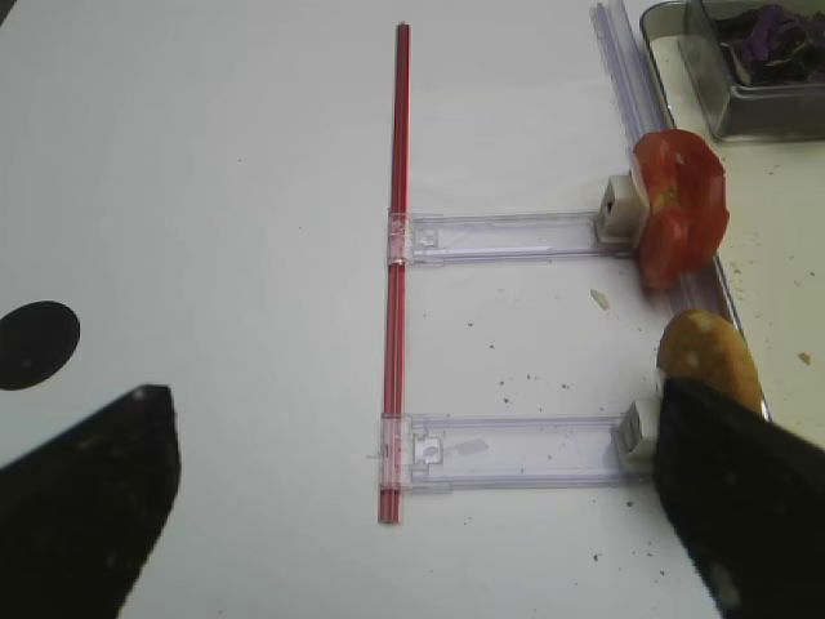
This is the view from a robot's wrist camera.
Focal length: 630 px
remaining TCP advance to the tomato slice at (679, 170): 25.0 centimetres.
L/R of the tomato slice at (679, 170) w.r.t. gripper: Right.
